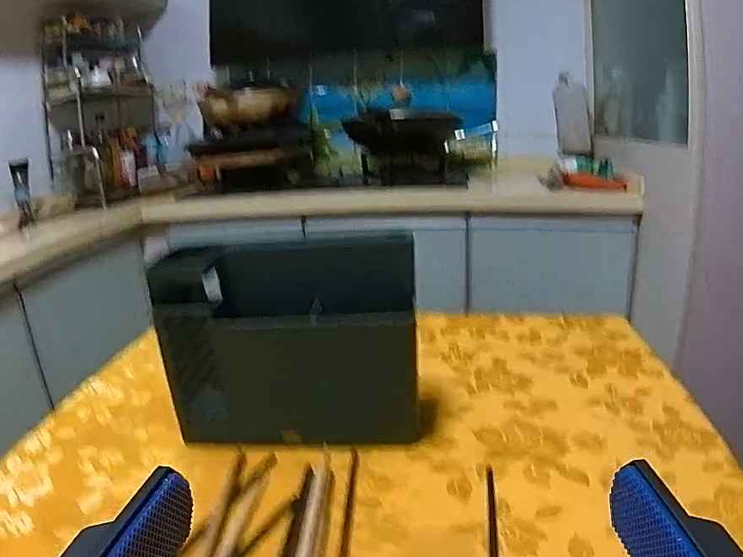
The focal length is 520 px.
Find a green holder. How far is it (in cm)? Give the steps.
Position in the image: (296, 352)
Opposite edges: (280, 239), (287, 446)
Apparent size = √((287 - 280)² + (446 - 239)²) = 207 px
Actual size ≈ 16.9 cm
Depth = focal length · actual size / apparent size = 520 · 16.9 / 207 = 42.5 cm
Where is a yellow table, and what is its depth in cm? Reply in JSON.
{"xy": [584, 382], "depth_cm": 50.9}
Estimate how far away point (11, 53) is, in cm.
98.3
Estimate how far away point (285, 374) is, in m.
0.395
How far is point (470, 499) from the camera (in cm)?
35.7
